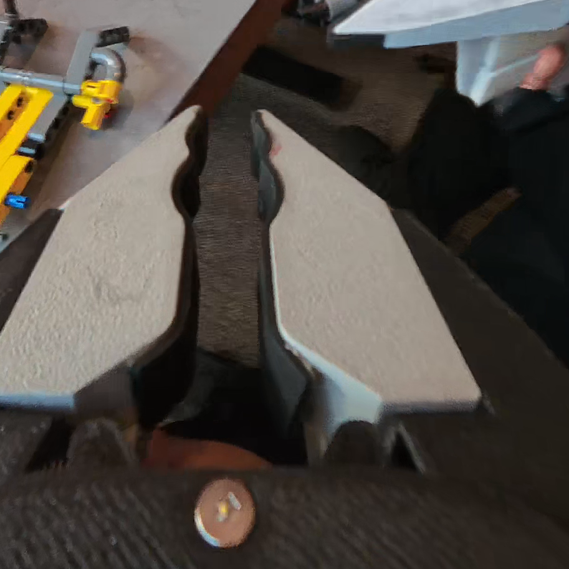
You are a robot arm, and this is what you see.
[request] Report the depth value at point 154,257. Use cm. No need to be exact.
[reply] 8 centimeters
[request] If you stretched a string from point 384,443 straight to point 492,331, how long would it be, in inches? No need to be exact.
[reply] 1 inch
